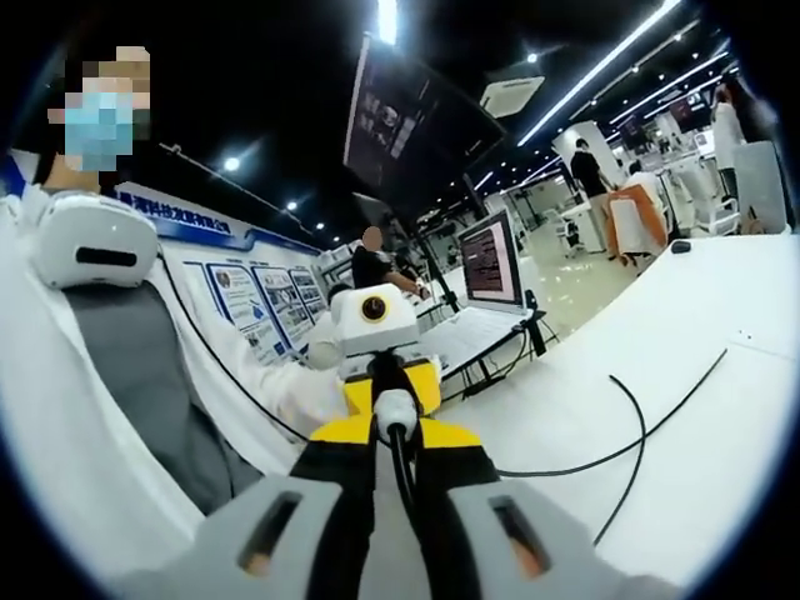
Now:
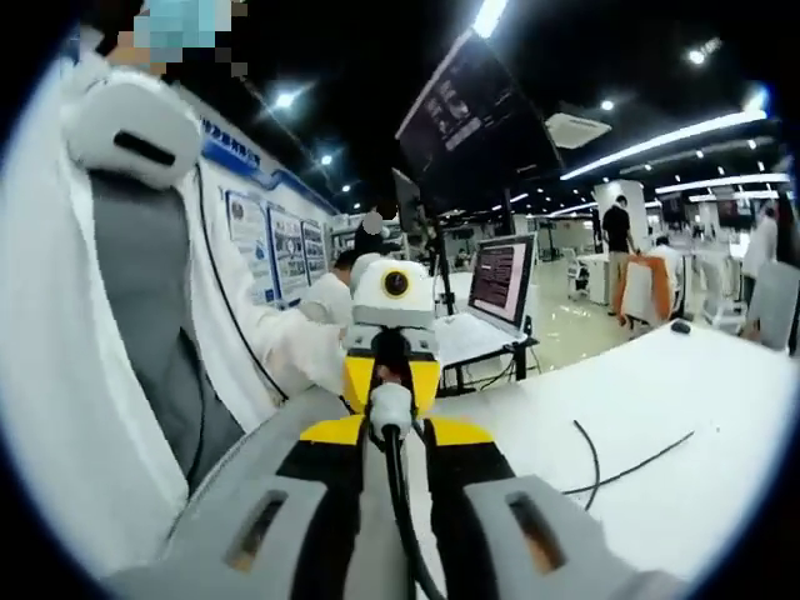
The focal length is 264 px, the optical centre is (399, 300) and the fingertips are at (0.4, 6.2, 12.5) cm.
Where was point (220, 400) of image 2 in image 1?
[245, 460]
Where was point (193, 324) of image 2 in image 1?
[199, 398]
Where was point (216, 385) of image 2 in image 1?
[237, 447]
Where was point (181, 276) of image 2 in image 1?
[177, 357]
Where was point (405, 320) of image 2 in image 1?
[393, 340]
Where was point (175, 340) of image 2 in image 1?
[187, 416]
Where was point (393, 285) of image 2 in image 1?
[372, 310]
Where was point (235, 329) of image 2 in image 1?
[242, 393]
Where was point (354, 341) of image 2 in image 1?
[350, 371]
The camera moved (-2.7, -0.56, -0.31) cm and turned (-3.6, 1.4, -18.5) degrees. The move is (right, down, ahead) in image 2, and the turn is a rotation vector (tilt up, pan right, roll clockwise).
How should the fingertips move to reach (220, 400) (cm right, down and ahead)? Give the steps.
Same point in image 1: (245, 460)
Lens distortion: too large to triangulate
Depth by eye ≈ 21.9 cm
Right of the camera ≈ -19.1 cm
Down from the camera ≈ 10.7 cm
Offset = (right, down, depth) - fingertips = (-19.1, 10.7, 21.9) - (0.4, 6.2, 12.5) = (-19.5, 4.5, 9.4) cm
Between the fingers? no
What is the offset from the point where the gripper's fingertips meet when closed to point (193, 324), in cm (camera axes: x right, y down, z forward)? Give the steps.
Same point in image 1: (199, 398)
Lens distortion: too large to triangulate
Depth by eye ≈ 21.5 cm
Right of the camera ≈ -21.8 cm
Down from the camera ≈ 2.5 cm
Offset = (right, down, depth) - fingertips = (-21.8, 2.5, 21.5) - (0.4, 6.2, 12.5) = (-22.2, -3.7, 9.0) cm
Between the fingers? no
